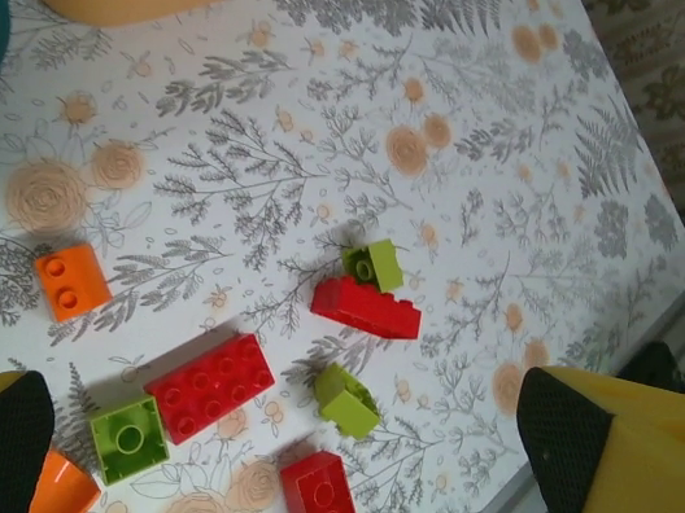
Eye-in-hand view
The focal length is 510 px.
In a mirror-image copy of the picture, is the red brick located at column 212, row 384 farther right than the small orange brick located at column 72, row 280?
no
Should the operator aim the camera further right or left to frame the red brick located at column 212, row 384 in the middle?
left
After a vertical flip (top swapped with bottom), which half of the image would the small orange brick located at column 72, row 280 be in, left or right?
left
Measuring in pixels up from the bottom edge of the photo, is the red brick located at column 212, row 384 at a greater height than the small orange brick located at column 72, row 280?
no
